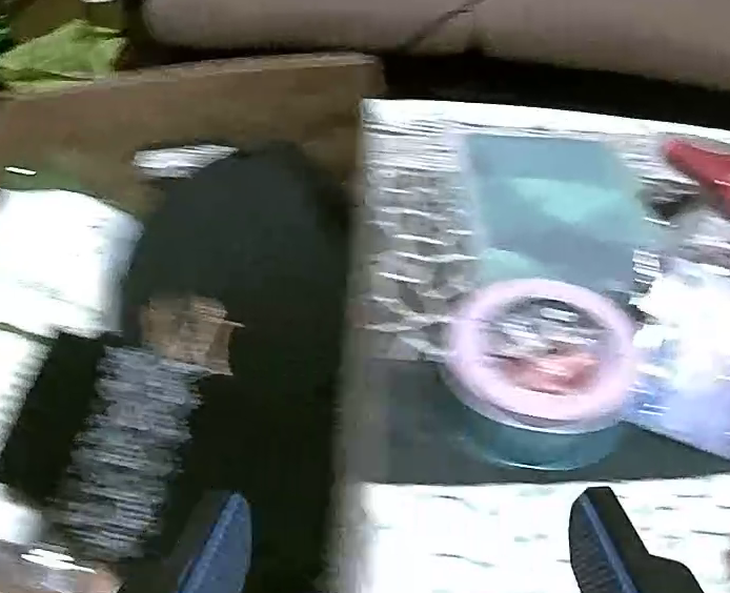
camera to the pink-rimmed round tin at [535, 359] distance pls
34.7 cm
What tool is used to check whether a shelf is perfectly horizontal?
A spirit level.
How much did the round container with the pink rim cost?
Can't tell from the photo.
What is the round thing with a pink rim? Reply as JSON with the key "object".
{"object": "round container"}
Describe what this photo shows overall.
A blurry close view shows a cluttered surface, with dark and white items on the left and a round, pink-rimmed container on the right. Around the container are a teal patterned area, a pale bluish packet-like item and something red. Two dark gripper fingers with blue strips show at the bottom edge.
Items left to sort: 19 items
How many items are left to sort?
There are 19 items left to sort.
